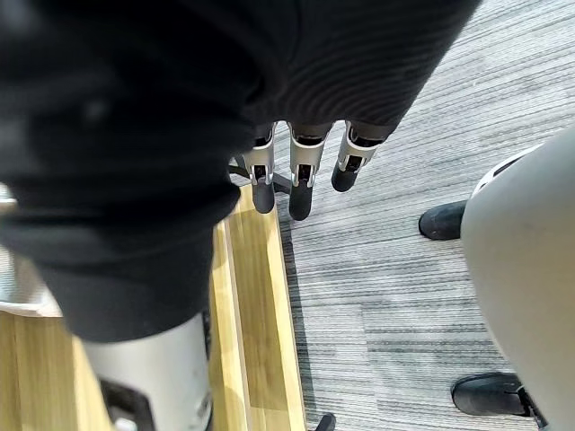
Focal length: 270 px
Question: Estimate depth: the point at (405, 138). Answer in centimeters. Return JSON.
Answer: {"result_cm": 52.9}

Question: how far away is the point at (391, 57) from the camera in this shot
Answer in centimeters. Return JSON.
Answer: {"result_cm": 6.4}

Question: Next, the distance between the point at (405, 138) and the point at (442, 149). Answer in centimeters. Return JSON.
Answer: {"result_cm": 6.9}

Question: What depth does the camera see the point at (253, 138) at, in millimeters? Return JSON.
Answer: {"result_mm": 71}

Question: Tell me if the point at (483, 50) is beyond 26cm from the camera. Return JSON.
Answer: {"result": true}

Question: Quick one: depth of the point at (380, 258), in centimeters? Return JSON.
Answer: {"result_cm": 54.5}

